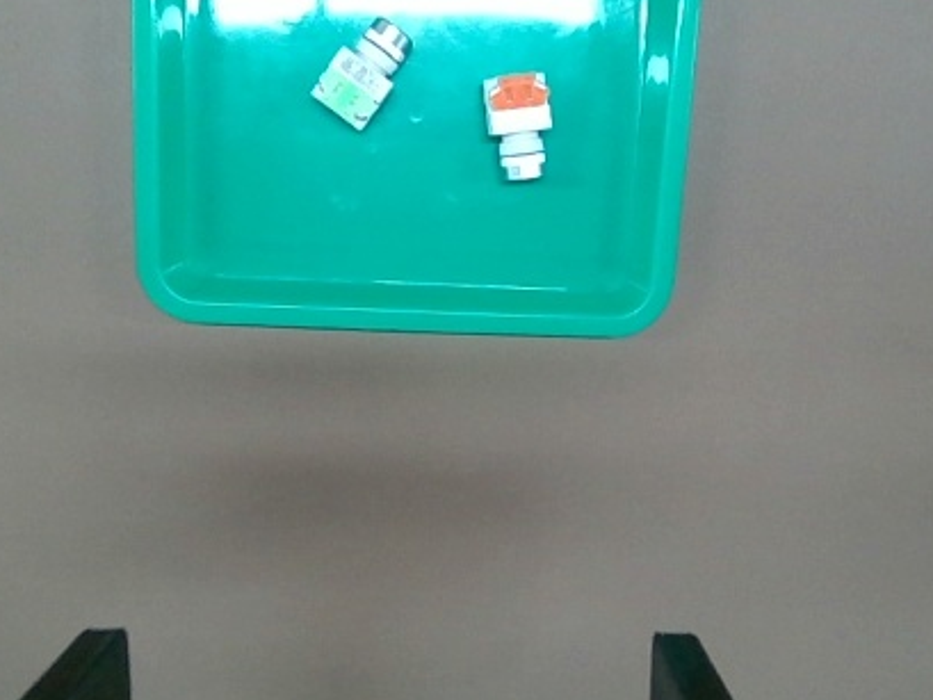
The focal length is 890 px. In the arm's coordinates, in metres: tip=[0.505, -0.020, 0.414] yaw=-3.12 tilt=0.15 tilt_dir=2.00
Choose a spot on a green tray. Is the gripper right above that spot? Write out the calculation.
Green tray: pixel (284, 217)
Going straight down, the gripper lands at: (394, 271)
Offset right in the image ≈ -0.069 m
Offset up in the image ≈ 0.038 m
Image right, in the arm's axes = (cos(yaw), sin(yaw)) = (cos(-3.12), sin(-3.12)) = (-1.000, -0.022)
Image up, in the arm's axes = (-sin(yaw), cos(yaw)) = (0.022, -1.000)
Move = offset right · image right + offset up · image up = -0.069 · (-1.000, -0.022) + 0.038 · (0.022, -1.000) = (0.070, -0.036) m
Target = tip + move = (0.505, -0.020) + (0.070, -0.036) = (0.575, -0.056) m
Distance to move = √(0.070² + (-0.036)²) = 0.079 m
Lined up (within 0.02 m)? 0.079 ≥ 0.02, so no
